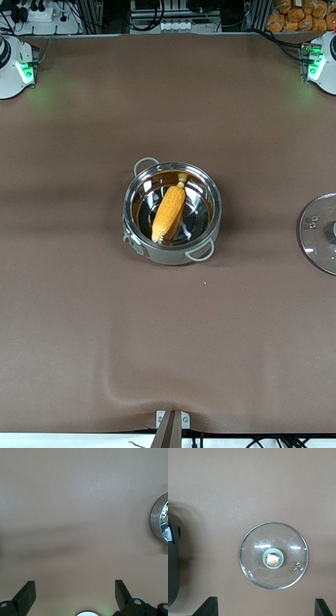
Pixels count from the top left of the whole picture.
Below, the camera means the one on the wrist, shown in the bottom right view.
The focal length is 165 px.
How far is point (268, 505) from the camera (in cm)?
55.9
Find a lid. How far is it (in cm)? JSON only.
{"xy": [273, 555], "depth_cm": 52.2}
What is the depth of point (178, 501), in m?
0.571
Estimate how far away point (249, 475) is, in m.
0.549
